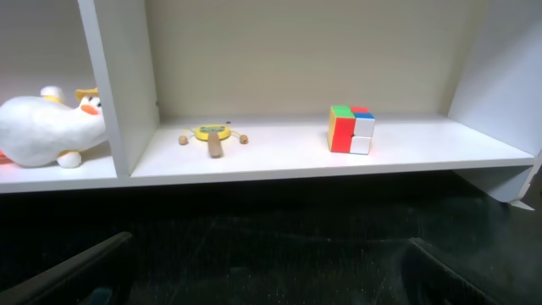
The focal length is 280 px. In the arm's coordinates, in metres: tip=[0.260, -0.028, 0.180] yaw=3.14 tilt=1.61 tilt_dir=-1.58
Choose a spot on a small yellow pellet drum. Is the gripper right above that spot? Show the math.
Small yellow pellet drum: pixel (212, 138)
Where the gripper would land: below the picture
Offset right in the picture ≈ -0.081 m
Offset up in the picture ≈ 0.269 m
Picture right, in the arm's axes = (cos(yaw), sin(yaw)) = (cos(3.14), sin(3.14)) = (-1.000, 0.002)
Picture up, in the arm's axes = (-sin(yaw), cos(yaw)) = (-0.002, -1.000)
Move = offset right · picture right + offset up · picture up = -0.081 · (-1.000, 0.002) + 0.269 · (-0.002, -1.000) = (0.080, -0.269) m
Target = tip + move = (0.260, -0.028) + (0.080, -0.269) = (0.340, -0.297) m
Distance to move = √(0.080² + (-0.269)²) = 0.281 m
Lined up (within 0.02 m)? 0.281 ≥ 0.02, so no
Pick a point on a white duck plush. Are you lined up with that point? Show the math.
White duck plush: pixel (42, 131)
Where the gripper would land: below the picture
Offset right in the picture ≈ -0.241 m
Offset up in the picture ≈ 0.191 m
Picture right, in the arm's axes = (cos(yaw), sin(yaw)) = (cos(3.14), sin(3.14)) = (-1.000, 0.002)
Picture up, in the arm's axes = (-sin(yaw), cos(yaw)) = (-0.002, -1.000)
Move = offset right · picture right + offset up · picture up = -0.241 · (-1.000, 0.002) + 0.191 · (-0.002, -1.000) = (0.241, -0.191) m
Target = tip + move = (0.260, -0.028) + (0.241, -0.191) = (0.501, -0.219) m
Distance to move = √(0.241² + (-0.191)²) = 0.308 m
Lined up (within 0.02 m)? 0.308 ≥ 0.02, so no
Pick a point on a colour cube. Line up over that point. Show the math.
Colour cube: pixel (351, 130)
Where the gripper would land: below the picture
Offset right in the picture ≈ 0.100 m
Offset up in the picture ≈ 0.259 m
Picture right, in the arm's axes = (cos(yaw), sin(yaw)) = (cos(3.14), sin(3.14)) = (-1.000, 0.002)
Picture up, in the arm's axes = (-sin(yaw), cos(yaw)) = (-0.002, -1.000)
Move = offset right · picture right + offset up · picture up = 0.100 · (-1.000, 0.002) + 0.259 · (-0.002, -1.000) = (-0.101, -0.259) m
Target = tip + move = (0.260, -0.028) + (-0.101, -0.259) = (0.159, -0.287) m
Distance to move = √((-0.101)² + (-0.259)²) = 0.278 m
Already lined up (within 0.02 m)? 0.278 ≥ 0.02, so no
